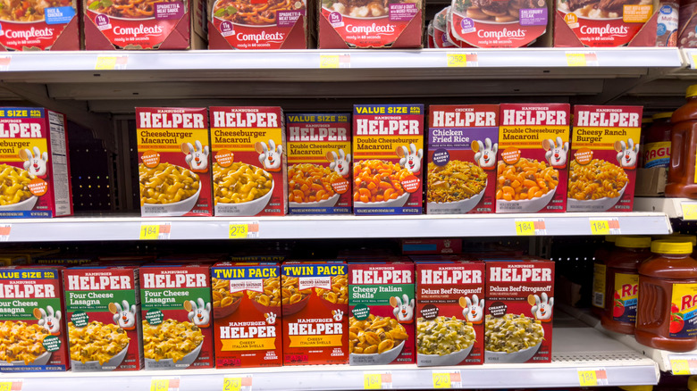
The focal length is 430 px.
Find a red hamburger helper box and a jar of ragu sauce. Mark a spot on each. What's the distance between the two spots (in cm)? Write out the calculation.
Red hamburger helper box: at (462, 159), depth ≈ 77.1 cm
Jar of ragu sauce: at (624, 282), depth ≈ 82.6 cm
Offset in the image plane ≈ 40.3 cm
Depth offset = 82.6 - 77.1 = 5.5 cm
Total distance = √(offset in the image plane² + depth offset²) = √(40.3² + 5.5²) = 40.7 cm
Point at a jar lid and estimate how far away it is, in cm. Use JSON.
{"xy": [671, 247], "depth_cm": 76.8}
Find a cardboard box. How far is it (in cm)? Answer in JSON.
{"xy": [250, 159], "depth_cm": 77.0}
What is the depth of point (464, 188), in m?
0.768
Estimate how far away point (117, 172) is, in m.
1.030
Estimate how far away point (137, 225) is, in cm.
74.4
